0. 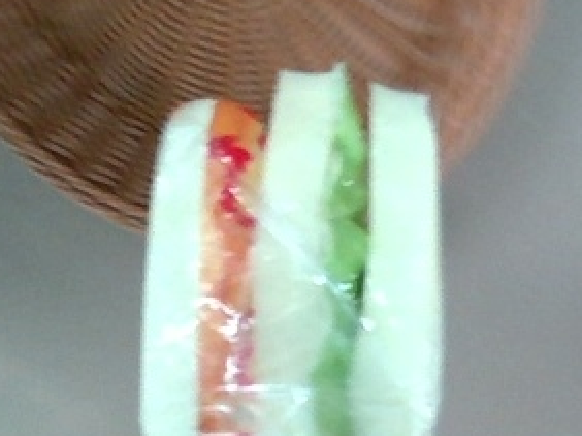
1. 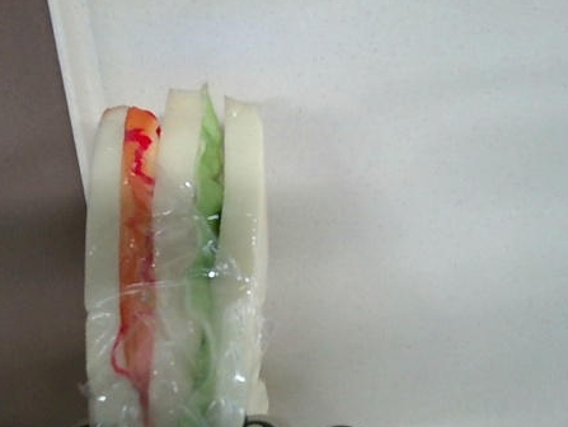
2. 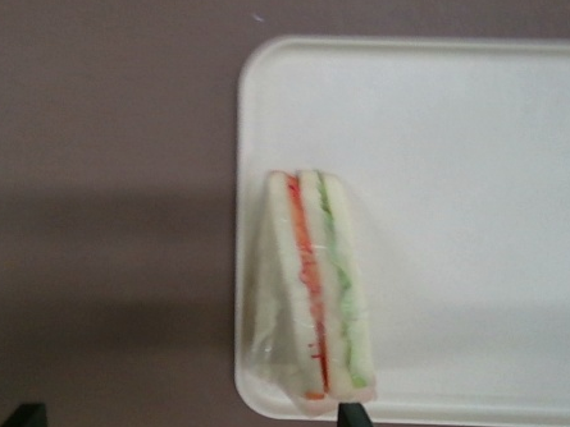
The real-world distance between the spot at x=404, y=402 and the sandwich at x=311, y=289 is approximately fourteen centimetres.
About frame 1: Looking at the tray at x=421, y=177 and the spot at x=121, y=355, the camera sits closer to the spot at x=121, y=355.
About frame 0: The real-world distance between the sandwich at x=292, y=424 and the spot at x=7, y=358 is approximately forty-eight centimetres.
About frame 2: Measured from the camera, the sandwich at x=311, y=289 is twenty-eight centimetres away.
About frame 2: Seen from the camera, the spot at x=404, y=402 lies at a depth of thirty-six centimetres.
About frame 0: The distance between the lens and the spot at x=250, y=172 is twelve centimetres.
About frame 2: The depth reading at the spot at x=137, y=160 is thirty-three centimetres.
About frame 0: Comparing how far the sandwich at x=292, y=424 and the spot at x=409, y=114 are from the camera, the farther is the spot at x=409, y=114.
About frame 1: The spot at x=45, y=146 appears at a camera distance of nineteen centimetres.
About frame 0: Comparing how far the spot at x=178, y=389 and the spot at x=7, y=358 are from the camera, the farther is the spot at x=7, y=358.
